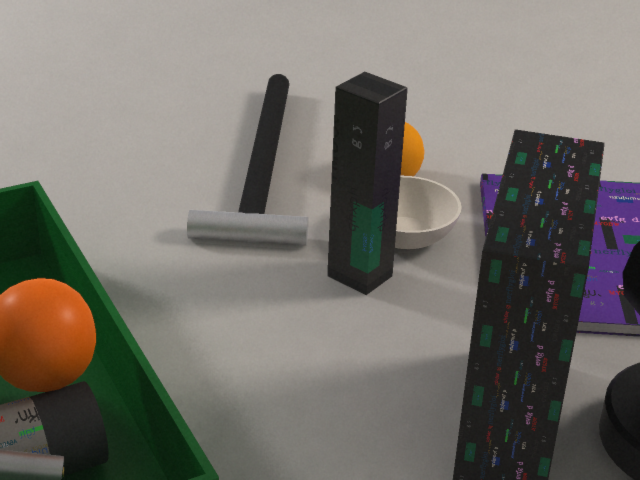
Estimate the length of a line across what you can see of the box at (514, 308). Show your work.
Actual span ≈ 6.4 cm
Edges: (475, 303), (578, 317)
Apparent span = √((578 - 475)² + (317 - 303)²) = 104 px
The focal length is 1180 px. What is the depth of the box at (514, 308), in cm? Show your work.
Distance from the camera = focal length × actual span / apparent span = 1180 × 6.4 / 104 = 72.6 cm
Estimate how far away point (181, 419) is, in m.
0.785
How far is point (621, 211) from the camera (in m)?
1.143
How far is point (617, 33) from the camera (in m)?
1.535
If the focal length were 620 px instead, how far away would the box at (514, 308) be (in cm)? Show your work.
Distance from the camera = focal length × actual span / apparent span = 620 × 6.4 / 104 = 38.2 cm
